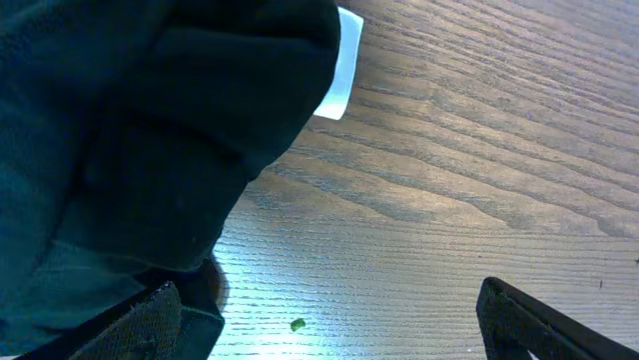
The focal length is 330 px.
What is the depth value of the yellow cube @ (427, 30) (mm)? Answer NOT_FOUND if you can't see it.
NOT_FOUND
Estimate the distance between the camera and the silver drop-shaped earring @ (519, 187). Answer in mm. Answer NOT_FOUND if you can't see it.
NOT_FOUND
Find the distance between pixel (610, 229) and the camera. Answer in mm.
235
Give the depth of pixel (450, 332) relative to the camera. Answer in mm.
207
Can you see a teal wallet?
No.
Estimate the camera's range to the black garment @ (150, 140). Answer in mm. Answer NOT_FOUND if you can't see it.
122
